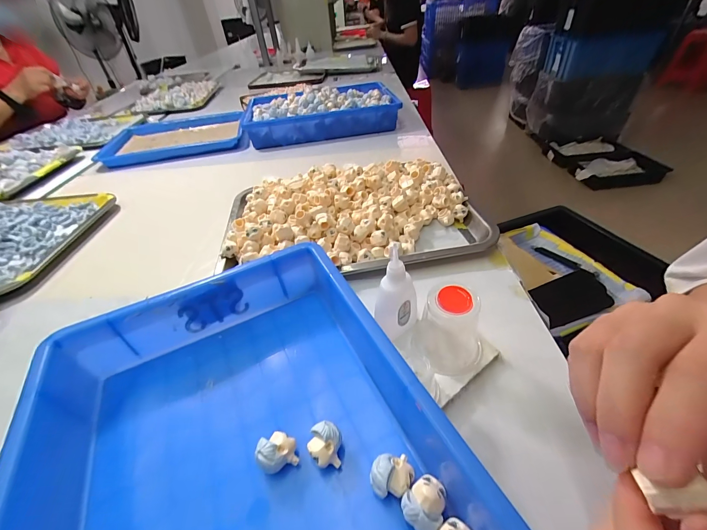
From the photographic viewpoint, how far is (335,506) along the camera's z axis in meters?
0.204

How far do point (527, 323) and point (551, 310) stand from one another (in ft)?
0.956

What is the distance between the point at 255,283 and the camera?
1.035 feet

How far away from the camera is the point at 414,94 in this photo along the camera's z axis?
2101 mm

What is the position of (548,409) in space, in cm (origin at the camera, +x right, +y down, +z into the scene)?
(14.8, 11.0, 23.6)

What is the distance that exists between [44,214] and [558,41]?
272.6cm

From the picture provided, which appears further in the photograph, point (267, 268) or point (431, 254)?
point (431, 254)

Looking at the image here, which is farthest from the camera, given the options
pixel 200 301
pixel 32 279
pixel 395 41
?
pixel 395 41

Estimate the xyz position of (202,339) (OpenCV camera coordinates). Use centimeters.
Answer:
(-15.3, 7.6, 31.4)

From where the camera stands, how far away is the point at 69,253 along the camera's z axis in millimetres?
465

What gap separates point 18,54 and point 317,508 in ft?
5.215

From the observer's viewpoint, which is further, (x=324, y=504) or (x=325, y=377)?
(x=325, y=377)

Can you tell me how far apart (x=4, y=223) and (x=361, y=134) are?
2.174 ft

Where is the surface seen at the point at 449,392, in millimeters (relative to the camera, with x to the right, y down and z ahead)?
(76, 101, 246)

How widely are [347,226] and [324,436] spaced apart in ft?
0.768

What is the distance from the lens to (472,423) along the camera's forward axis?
0.237 metres

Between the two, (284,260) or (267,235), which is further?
(267,235)

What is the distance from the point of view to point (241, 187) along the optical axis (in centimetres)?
71.9

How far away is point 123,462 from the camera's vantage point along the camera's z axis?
23.1 cm

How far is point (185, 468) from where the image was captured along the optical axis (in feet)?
0.742

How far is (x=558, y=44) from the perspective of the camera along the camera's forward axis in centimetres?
200.8

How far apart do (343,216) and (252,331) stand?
184 millimetres

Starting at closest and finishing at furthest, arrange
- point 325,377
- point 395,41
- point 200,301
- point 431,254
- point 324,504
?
point 324,504 → point 325,377 → point 200,301 → point 431,254 → point 395,41
